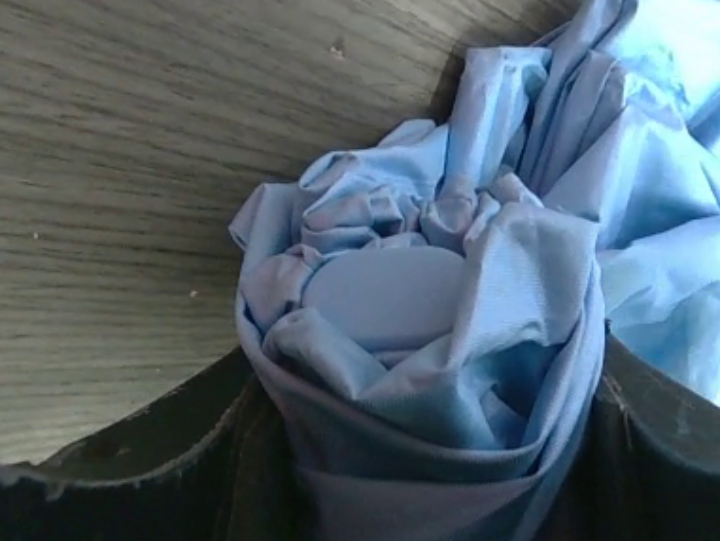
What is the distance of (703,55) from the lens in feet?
0.548

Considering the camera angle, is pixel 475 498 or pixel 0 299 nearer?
pixel 475 498

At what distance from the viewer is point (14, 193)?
0.108 meters

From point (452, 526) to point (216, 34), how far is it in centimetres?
7.9

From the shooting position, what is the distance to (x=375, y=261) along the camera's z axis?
10.7cm

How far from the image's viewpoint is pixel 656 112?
0.502 feet

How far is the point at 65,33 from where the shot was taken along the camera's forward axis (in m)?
0.101

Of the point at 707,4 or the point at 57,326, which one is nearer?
the point at 57,326

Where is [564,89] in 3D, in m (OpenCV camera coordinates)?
(0.045, -0.040, 0.157)

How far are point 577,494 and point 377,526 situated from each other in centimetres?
2.8

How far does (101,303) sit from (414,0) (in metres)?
0.077

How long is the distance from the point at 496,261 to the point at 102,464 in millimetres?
54

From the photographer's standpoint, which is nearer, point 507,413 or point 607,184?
point 507,413

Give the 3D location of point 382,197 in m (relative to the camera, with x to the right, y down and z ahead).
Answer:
(0.004, -0.012, 0.118)

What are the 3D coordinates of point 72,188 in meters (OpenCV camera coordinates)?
(-0.041, -0.012, 0.113)

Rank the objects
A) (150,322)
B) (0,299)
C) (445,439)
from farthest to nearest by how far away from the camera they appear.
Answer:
(150,322)
(0,299)
(445,439)

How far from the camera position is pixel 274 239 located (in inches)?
4.68

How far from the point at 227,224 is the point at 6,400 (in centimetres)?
4.4

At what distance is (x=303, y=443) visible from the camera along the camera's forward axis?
0.101 m

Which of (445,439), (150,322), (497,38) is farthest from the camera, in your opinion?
(497,38)

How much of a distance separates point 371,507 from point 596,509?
0.029 m

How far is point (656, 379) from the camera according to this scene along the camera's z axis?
94mm

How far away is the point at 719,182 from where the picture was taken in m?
0.164
